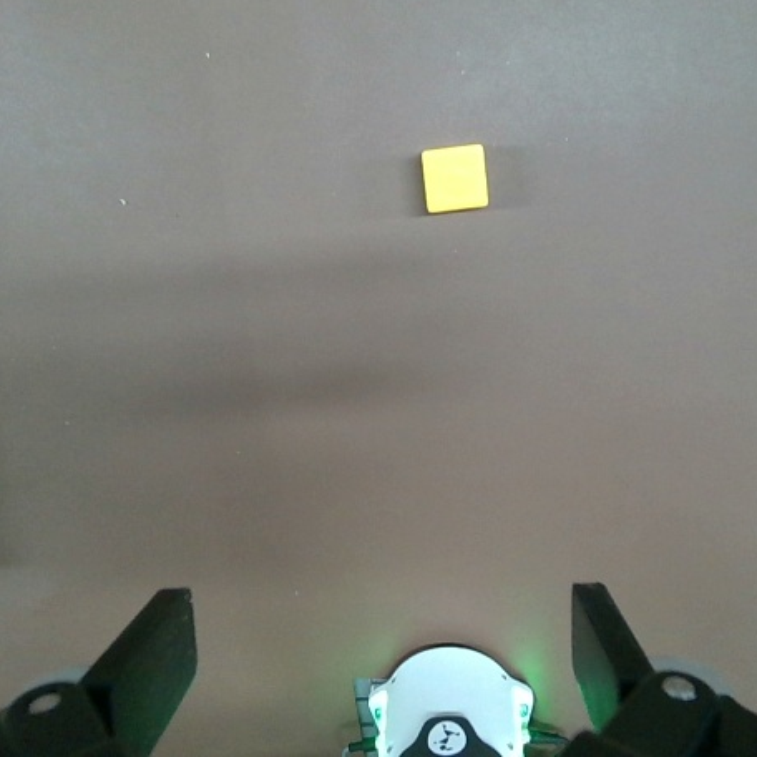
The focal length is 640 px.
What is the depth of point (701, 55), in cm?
53.0
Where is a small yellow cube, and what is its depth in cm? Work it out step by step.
Pixel: (452, 171)
Opposite edges: (451, 146), (458, 209)
Span in the image = sqrt((458 - 451)**2 + (209 - 146)**2) = 63 px
Actual span ~ 5.1 cm
Depth = focal length * actual span / span in the image = 640 * 5.1 / 63 = 51.8 cm
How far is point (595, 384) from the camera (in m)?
0.62
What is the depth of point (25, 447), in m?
0.67
